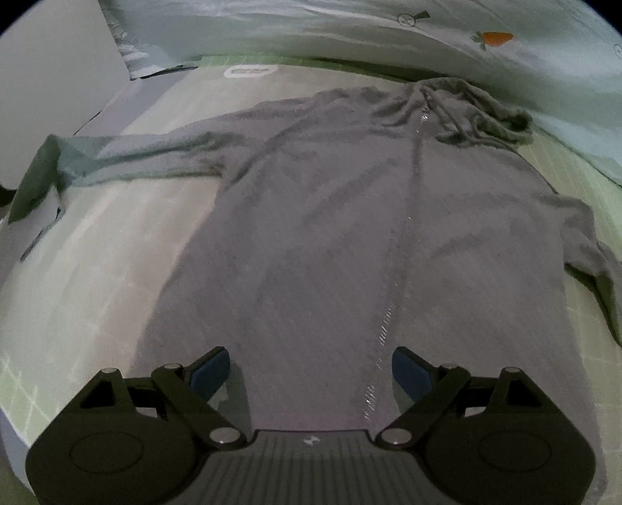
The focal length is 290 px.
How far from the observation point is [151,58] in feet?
1.40

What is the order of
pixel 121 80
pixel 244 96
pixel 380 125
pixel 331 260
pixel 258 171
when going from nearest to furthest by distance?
1. pixel 331 260
2. pixel 258 171
3. pixel 380 125
4. pixel 244 96
5. pixel 121 80

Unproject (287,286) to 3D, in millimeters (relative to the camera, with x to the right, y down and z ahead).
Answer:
(-16, 3, 202)

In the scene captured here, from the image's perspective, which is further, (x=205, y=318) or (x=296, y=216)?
(x=296, y=216)

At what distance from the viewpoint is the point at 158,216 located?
24.8 centimetres

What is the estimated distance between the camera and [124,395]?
71 millimetres

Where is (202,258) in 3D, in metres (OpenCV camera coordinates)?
(-0.080, -0.017, 0.205)

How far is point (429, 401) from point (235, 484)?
0.06 meters

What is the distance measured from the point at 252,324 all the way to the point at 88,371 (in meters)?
0.14

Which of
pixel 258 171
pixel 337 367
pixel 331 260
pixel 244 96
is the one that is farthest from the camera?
pixel 244 96

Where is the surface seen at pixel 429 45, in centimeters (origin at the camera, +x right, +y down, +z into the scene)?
(18.7, -37.1, 31.2)

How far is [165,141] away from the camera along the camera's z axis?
0.28m

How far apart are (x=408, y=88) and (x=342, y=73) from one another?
122mm

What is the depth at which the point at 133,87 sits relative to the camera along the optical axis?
0.43m

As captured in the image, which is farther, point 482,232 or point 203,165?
point 203,165

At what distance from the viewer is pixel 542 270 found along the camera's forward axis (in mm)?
203

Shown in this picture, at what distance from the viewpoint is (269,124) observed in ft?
1.03

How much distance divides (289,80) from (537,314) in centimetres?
46.4

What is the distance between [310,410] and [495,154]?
35.6 cm

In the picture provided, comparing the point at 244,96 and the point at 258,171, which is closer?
the point at 258,171

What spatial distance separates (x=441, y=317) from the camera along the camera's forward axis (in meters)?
0.19

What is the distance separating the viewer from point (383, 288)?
20.0cm

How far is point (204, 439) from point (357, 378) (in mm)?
128
